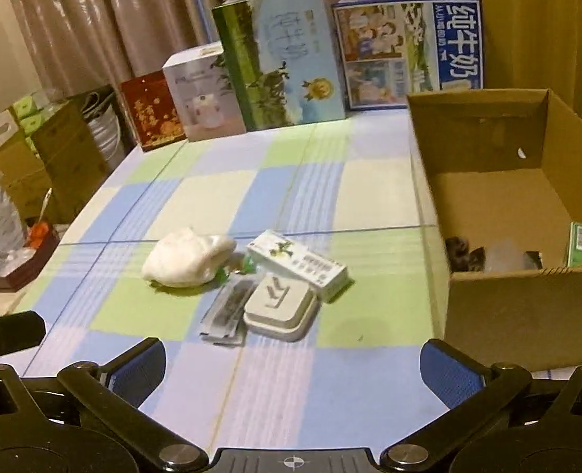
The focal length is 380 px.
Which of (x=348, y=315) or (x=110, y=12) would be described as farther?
(x=110, y=12)

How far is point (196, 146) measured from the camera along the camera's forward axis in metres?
0.789

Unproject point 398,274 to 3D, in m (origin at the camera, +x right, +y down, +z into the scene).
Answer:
(0.118, 0.041, 0.418)

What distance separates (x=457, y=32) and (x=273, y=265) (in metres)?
0.545

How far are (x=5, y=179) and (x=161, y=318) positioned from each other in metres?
1.175

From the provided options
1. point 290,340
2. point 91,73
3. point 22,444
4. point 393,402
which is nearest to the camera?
point 22,444

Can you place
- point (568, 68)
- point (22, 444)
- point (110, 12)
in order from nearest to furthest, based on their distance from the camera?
1. point (22, 444)
2. point (568, 68)
3. point (110, 12)

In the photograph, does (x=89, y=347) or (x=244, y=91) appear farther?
(x=244, y=91)

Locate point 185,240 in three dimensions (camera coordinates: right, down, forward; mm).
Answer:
(-131, 4, 479)

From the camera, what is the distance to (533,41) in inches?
25.81

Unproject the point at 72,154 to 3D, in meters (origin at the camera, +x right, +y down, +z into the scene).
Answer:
(-0.849, -0.326, 1.333)

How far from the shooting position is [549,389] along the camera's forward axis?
0.235 feet

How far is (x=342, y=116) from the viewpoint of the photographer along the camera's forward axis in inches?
29.09

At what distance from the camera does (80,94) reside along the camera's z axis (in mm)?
1643

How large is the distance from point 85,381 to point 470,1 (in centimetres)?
75.8

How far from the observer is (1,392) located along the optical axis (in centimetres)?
6.4

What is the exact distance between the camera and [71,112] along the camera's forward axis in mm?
1347

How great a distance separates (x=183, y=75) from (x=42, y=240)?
0.773 metres

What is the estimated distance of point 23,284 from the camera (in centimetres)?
102.7

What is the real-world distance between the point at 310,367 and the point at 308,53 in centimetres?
55.1

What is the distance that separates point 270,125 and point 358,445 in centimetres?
63.4

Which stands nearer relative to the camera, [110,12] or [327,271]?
[327,271]

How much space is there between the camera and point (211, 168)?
70.1 centimetres
